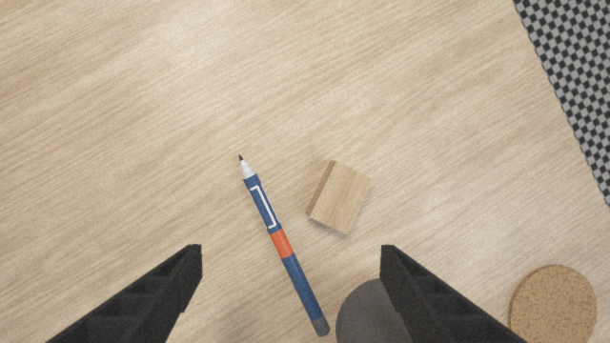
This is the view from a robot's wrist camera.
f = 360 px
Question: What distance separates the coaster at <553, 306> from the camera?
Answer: 31.1 centimetres

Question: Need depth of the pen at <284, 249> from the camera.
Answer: 26.2 centimetres

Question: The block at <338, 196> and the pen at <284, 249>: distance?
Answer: 5.5 centimetres

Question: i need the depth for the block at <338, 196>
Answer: 25.9 centimetres

